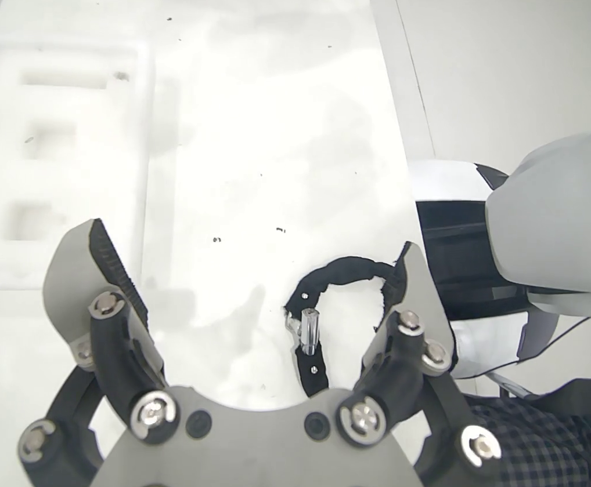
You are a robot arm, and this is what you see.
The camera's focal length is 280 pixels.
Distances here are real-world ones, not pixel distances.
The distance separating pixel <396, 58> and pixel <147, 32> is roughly one hundred forty-three centimetres.
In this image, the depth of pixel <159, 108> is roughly thirty-four centimetres.
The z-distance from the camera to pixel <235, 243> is thirty-three centimetres.
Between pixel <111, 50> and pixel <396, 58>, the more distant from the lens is pixel <396, 58>.
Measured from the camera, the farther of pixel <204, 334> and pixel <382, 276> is pixel <382, 276>.
